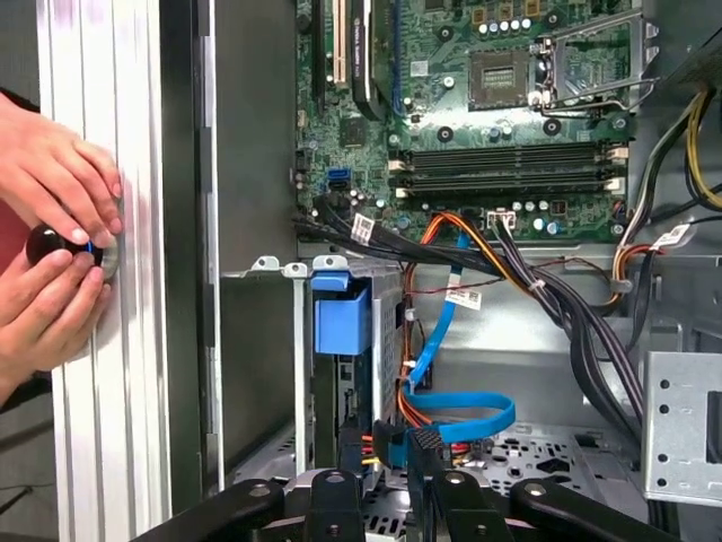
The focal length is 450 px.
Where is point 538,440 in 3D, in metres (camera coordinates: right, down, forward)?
(0.136, 0.125, 0.337)

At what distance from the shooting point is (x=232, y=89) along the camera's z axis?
0.810 feet

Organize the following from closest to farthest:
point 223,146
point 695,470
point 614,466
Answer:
point 695,470
point 223,146
point 614,466

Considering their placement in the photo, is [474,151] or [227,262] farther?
[474,151]

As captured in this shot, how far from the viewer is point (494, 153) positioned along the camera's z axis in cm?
32.1

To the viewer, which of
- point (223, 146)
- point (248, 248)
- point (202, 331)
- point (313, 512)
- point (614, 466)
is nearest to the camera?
point (313, 512)

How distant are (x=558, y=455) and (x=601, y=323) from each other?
117 millimetres

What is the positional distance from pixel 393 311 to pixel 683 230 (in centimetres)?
15.9

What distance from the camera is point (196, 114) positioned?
218mm

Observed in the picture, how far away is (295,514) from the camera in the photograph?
0.352 ft

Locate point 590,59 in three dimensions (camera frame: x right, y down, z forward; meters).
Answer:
(0.162, -0.151, 0.308)

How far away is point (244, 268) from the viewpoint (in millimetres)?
268

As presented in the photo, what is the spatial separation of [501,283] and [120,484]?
1.403 feet

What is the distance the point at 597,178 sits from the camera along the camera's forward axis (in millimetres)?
300

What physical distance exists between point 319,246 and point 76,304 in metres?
0.233

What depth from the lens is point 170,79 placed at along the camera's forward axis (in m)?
0.216

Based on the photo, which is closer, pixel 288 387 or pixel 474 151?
pixel 474 151

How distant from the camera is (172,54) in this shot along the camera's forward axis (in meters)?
0.216

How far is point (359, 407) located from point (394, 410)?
0.055 meters

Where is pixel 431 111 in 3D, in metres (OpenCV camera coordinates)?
(0.056, -0.125, 0.340)

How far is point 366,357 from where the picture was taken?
22.7cm

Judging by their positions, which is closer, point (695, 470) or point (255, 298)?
point (695, 470)

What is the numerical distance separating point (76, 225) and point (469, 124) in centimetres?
35.0
